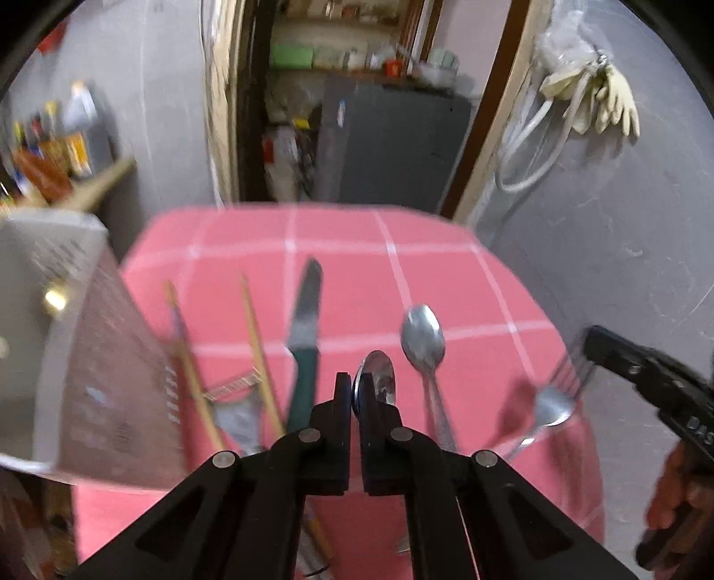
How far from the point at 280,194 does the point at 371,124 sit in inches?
32.99

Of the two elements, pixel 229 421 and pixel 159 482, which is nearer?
pixel 159 482

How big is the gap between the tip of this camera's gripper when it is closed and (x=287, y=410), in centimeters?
7.6

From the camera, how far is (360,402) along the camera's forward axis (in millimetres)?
101

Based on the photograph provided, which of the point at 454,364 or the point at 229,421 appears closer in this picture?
the point at 229,421

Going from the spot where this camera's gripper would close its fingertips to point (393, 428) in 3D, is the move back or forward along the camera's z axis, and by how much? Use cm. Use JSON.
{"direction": "back", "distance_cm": 4.7}

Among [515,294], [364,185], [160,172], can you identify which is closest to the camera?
[515,294]

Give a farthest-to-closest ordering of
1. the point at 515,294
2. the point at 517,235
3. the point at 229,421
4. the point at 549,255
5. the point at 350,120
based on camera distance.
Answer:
1. the point at 350,120
2. the point at 517,235
3. the point at 549,255
4. the point at 515,294
5. the point at 229,421

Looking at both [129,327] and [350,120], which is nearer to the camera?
[129,327]

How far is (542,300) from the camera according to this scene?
0.639 meters

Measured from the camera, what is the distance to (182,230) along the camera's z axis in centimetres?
27.1

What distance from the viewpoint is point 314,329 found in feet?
0.715

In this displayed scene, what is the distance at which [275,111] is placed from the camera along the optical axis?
141.3 centimetres

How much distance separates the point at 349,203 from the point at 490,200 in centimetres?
57.5

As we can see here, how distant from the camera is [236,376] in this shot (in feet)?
0.628

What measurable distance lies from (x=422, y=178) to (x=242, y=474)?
120.2 cm

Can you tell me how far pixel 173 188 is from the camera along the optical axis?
0.529 meters

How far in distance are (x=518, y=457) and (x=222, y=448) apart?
8.54 inches

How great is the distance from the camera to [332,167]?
1065mm

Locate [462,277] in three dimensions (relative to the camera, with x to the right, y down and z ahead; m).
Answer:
(0.113, -0.035, 0.267)

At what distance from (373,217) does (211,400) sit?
267 millimetres

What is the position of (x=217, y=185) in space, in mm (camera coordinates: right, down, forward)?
(-330, -308, 565)

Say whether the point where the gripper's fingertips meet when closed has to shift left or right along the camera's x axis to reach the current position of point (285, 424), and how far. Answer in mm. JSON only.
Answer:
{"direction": "left", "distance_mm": 45}

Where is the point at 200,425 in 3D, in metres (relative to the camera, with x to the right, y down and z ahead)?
(-0.110, 0.083, 0.165)

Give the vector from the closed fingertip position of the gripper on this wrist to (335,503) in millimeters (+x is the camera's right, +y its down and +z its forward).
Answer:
(-11, 92, 18)

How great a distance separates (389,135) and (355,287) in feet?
2.909

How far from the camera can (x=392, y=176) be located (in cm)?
101.1
